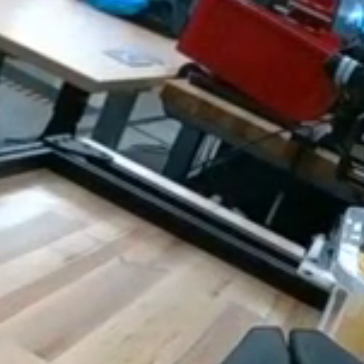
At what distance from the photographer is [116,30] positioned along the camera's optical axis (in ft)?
8.253

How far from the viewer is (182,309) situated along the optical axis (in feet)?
2.075

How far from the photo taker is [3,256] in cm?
59.2

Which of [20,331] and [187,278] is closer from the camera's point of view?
[20,331]

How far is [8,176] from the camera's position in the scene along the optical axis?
2.485 ft

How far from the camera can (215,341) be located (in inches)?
23.70

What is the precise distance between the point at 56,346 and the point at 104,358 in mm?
33

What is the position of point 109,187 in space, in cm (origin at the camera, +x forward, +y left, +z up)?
(82.5, 7.5, -0.6)

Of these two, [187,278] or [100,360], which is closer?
[100,360]

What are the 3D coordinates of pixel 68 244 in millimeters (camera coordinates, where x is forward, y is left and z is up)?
(665, 95, -54)

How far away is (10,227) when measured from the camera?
64.7 centimetres

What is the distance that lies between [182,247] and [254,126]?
1117 mm

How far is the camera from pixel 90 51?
5.994 ft

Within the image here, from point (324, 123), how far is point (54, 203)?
139.4 cm

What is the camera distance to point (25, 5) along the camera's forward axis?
7.041 ft

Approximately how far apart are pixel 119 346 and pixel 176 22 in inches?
105.44

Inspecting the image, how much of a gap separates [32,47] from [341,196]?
31.18 inches

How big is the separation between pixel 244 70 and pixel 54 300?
5.609 feet

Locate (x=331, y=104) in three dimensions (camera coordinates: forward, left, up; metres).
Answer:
(2.088, -0.401, 0.204)

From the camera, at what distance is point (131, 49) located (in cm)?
219.4
